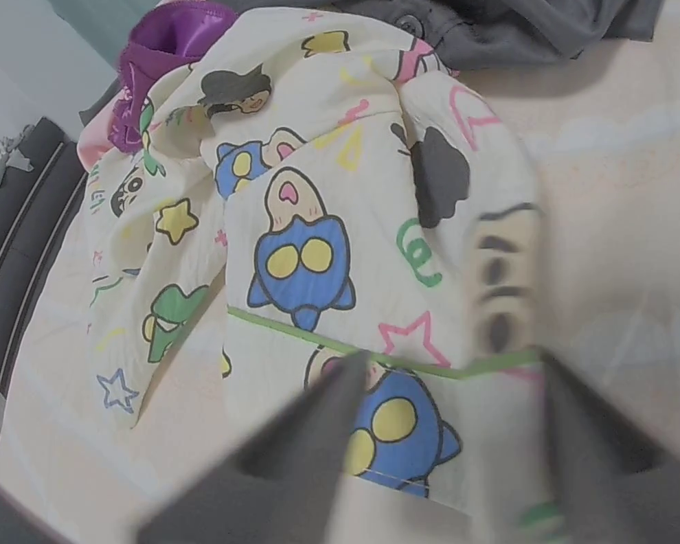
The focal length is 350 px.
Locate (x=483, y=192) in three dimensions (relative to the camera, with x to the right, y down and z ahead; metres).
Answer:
(0.043, -0.023, 0.100)

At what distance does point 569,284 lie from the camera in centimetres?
9.2

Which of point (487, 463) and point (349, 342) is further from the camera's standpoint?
point (349, 342)

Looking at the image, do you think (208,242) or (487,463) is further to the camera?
(208,242)

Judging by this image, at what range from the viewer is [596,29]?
8.2 centimetres

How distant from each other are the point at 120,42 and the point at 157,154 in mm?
2050

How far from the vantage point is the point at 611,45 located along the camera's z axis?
0.340 feet

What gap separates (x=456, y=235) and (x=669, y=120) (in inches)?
3.59

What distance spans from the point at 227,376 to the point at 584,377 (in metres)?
0.119

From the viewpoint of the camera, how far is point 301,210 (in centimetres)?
13.3

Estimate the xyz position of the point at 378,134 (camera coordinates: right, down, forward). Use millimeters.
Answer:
(12, -47, 116)

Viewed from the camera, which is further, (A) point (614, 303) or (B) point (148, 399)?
(B) point (148, 399)

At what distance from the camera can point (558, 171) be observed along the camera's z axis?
0.105 m

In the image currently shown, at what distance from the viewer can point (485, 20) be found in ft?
0.320

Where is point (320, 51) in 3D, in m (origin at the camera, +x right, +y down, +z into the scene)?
(-0.012, -0.085, 0.125)

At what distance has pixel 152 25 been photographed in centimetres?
17.9

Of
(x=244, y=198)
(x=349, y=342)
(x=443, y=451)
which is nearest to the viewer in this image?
(x=443, y=451)

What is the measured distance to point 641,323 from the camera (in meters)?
0.077

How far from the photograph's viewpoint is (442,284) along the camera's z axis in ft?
0.351

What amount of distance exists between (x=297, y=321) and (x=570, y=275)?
0.297 ft

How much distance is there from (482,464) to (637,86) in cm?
14.5

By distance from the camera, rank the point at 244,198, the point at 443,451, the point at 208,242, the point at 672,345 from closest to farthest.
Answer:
1. the point at 672,345
2. the point at 443,451
3. the point at 244,198
4. the point at 208,242

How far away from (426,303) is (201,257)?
12.1cm
